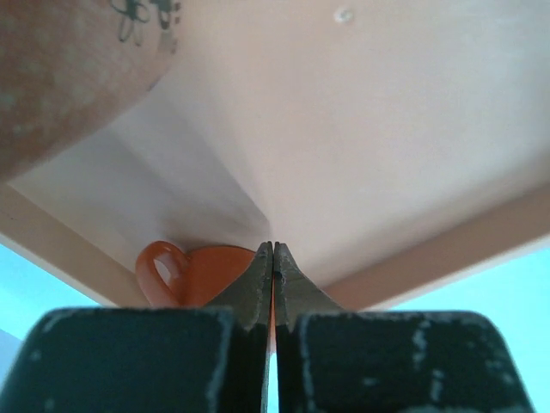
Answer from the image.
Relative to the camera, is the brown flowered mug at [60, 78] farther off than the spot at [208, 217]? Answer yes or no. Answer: no
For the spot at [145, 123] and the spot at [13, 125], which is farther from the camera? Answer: the spot at [145, 123]
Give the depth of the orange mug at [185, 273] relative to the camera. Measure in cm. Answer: 16.0 cm
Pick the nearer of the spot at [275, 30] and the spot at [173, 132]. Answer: the spot at [275, 30]
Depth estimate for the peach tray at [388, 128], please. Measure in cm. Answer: 12.5 cm
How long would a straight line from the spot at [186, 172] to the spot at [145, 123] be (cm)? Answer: 2.5 cm
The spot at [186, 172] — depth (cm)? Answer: 14.4 cm
